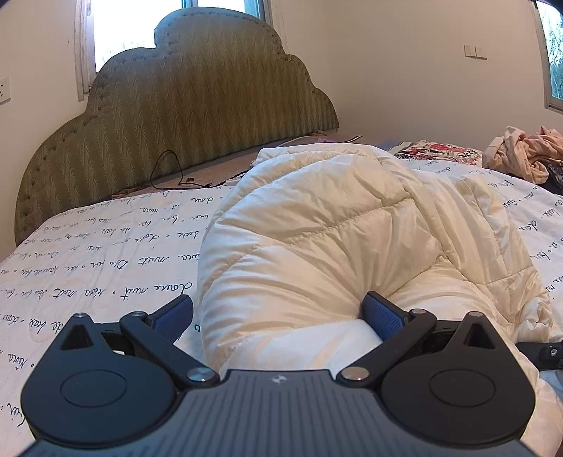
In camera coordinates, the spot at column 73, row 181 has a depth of 27in.
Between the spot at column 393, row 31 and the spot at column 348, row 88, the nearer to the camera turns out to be the spot at column 393, row 31.
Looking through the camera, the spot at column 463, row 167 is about 20in away.
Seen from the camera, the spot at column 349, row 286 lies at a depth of 5in.
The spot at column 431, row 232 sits 6in from the camera.
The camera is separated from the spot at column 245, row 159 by 45in.
